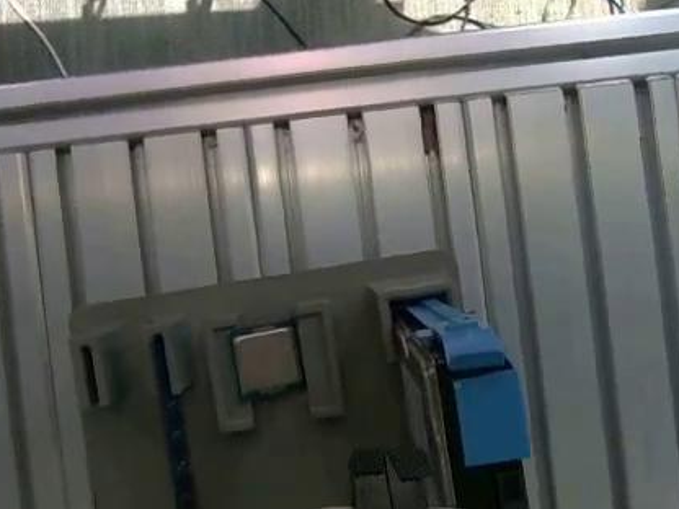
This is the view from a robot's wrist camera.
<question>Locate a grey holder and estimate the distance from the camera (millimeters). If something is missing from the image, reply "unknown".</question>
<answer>(x=291, y=447), 344 mm</answer>
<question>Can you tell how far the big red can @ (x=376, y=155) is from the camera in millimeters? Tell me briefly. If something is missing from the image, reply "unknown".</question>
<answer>unknown</answer>
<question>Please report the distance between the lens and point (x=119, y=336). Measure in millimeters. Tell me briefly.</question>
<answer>The depth is 340 mm.</answer>
